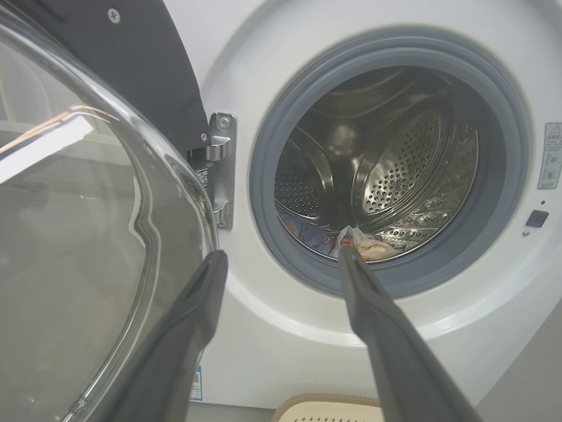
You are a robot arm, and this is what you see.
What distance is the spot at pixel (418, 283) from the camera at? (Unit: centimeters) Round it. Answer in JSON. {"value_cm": 39}
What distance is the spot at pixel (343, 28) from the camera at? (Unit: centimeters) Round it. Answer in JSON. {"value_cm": 25}
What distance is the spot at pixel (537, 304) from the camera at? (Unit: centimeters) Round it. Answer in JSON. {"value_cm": 37}
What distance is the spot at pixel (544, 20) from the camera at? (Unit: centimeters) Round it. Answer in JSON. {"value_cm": 24}
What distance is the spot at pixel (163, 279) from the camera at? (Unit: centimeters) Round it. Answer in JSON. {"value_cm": 23}
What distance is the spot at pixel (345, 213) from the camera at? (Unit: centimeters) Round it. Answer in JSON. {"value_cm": 71}
